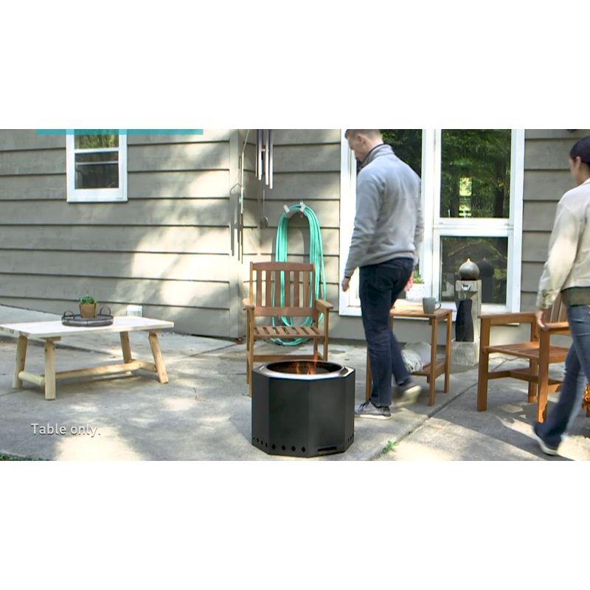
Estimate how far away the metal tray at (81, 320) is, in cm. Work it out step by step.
Edge pixels: (61, 321), (113, 315)
True size ~ 32.9 cm
Size in pixels = sqrt((113 - 61)**2 + (321 - 315)**2) = 52 px
Focal length ~ 800 px
Distance = focal length * true size / size in pixels = 800 * 32.9 / 52 = 506.2 cm
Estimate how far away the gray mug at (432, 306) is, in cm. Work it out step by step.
Edge pixels: (422, 305), (441, 305)
True size ~ 11.1 cm
Size in pixels = 441 - 422 = 19 px
Distance = focal length * true size / size in pixels = 800 * 11.1 / 19 = 467.4 cm
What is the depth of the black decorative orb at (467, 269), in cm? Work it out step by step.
Edge pixels: (469, 258), (469, 280)
True size ~ 17.6 cm
Size in pixels = 280 - 258 = 22 px
Distance = focal length * true size / size in pixels = 800 * 17.6 / 22 = 640.0 cm
